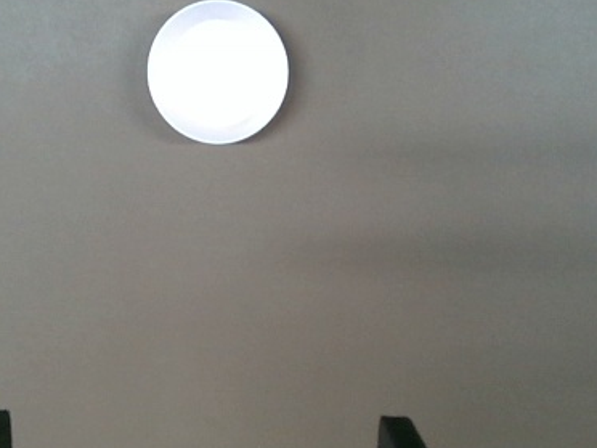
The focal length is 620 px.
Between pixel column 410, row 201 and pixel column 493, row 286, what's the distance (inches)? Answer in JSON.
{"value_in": 4.7}

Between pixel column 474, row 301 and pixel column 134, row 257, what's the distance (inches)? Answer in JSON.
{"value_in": 13.2}

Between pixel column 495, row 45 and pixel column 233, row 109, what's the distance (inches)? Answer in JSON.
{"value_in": 9.5}

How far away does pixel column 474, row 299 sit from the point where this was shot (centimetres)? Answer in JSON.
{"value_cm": 63.0}

